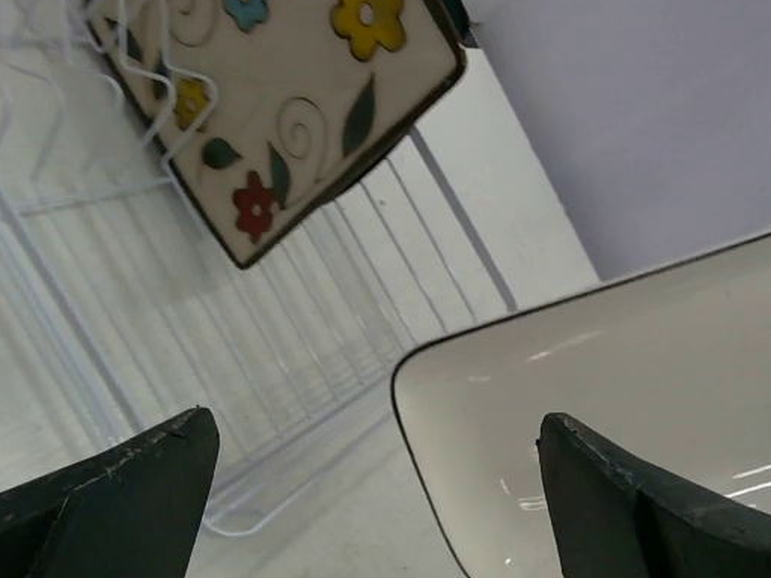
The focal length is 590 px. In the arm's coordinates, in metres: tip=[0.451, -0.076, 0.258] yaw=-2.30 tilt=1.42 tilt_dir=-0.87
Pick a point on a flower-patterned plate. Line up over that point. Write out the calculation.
Flower-patterned plate: pixel (294, 88)
Where the gripper would land: (87, 546)
Offset right in the image ≈ 0.017 m
Offset up in the image ≈ 0.241 m
Image right, in the arm's axes = (cos(yaw), sin(yaw)) = (cos(-2.30), sin(-2.30)) = (-0.666, -0.746)
Image up, in the arm's axes = (-sin(yaw), cos(yaw)) = (0.746, -0.666)
Move = offset right × image right + offset up × image up = 0.017 × (-0.666, -0.746) + 0.241 × (0.746, -0.666) = (0.168, -0.173) m
Goal = tip + move = (0.451, -0.076) + (0.168, -0.173) = (0.619, -0.249) m
Distance to move = √(0.168² + (-0.173)²) = 0.241 m
Lined up already (within 0.02 m)? 0.241 ≥ 0.02, so no
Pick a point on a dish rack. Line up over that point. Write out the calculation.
Dish rack: pixel (91, 315)
Where the gripper would land: (87, 546)
Offset right in the image ≈ -0.029 m
Offset up in the image ≈ 0.131 m
Image right, in the arm's axes = (cos(yaw), sin(yaw)) = (cos(-2.30), sin(-2.30)) = (-0.666, -0.746)
Image up, in the arm's axes = (-sin(yaw), cos(yaw)) = (0.746, -0.666)
Move = offset right × image right + offset up × image up = -0.029 × (-0.666, -0.746) + 0.131 × (0.746, -0.666) = (0.117, -0.066) m
Goal = tip + move = (0.451, -0.076) + (0.117, -0.066) = (0.568, -0.142) m
Distance to move = √(0.117² + (-0.066)²) = 0.134 m
Lined up already (within 0.02 m)? 0.134 ≥ 0.02, so no
